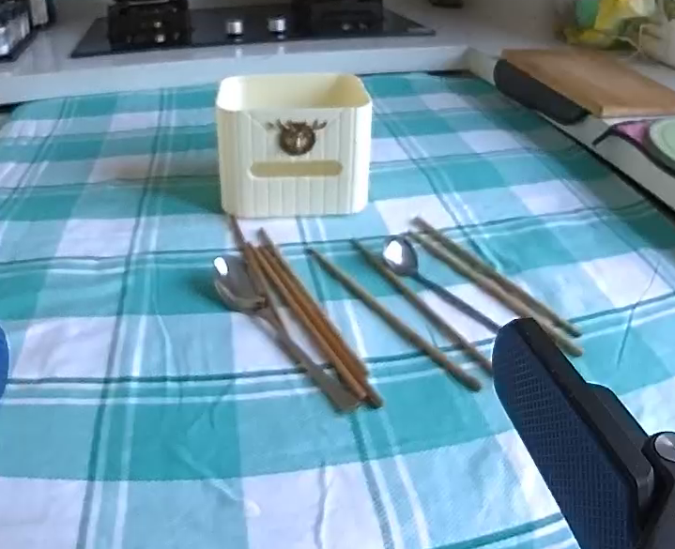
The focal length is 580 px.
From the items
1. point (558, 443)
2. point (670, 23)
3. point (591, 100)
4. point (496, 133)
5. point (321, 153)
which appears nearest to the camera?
point (558, 443)

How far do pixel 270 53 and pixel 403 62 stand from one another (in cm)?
25.8

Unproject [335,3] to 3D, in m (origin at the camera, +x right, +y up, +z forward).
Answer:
(0.008, 0.596, 1.189)

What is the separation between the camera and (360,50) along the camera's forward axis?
103.1 cm

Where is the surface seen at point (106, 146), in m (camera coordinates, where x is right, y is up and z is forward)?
(-0.330, 0.178, 0.770)

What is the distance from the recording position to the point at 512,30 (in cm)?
122.3

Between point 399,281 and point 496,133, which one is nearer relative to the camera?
point 399,281

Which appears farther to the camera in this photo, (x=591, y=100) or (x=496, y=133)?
(x=496, y=133)

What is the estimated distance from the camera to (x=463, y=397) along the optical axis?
42.3cm

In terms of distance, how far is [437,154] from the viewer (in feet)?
2.564

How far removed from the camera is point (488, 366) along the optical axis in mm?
449

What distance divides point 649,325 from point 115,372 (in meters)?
0.461

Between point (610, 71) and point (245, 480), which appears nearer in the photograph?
point (245, 480)

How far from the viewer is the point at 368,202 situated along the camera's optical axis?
666 millimetres

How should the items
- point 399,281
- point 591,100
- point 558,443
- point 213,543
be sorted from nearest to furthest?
point 558,443 < point 213,543 < point 399,281 < point 591,100

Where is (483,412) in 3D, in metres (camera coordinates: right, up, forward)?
(0.108, -0.103, 0.411)

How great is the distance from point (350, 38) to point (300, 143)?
23.86 inches

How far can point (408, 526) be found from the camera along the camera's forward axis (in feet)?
1.087

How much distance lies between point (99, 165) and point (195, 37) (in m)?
0.512

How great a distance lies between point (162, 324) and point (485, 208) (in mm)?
385

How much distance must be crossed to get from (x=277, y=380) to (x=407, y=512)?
0.148m

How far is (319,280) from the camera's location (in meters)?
0.542

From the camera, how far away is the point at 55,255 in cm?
54.5
